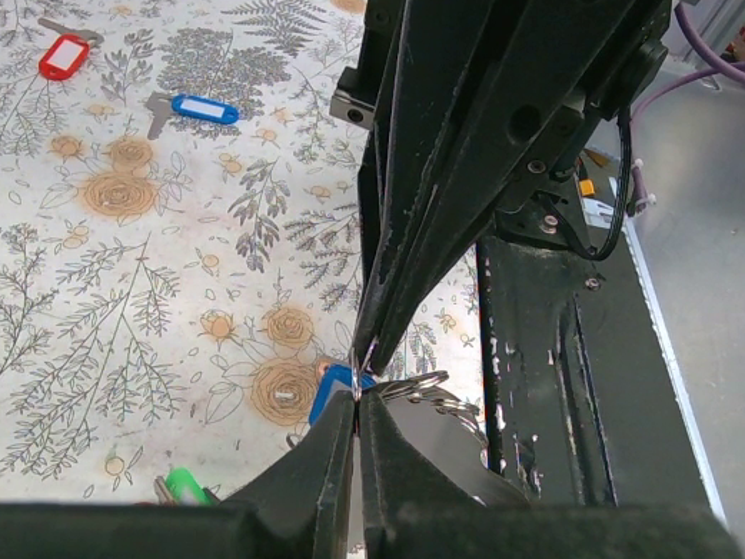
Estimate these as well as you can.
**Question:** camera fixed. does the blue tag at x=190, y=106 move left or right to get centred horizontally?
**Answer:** right

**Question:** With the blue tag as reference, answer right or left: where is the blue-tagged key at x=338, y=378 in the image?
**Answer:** right

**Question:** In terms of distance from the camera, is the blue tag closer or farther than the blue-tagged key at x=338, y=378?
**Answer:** farther

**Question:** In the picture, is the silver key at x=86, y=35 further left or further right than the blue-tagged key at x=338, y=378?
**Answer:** left

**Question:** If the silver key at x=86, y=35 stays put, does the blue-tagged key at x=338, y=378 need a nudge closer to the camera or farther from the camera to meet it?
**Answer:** farther

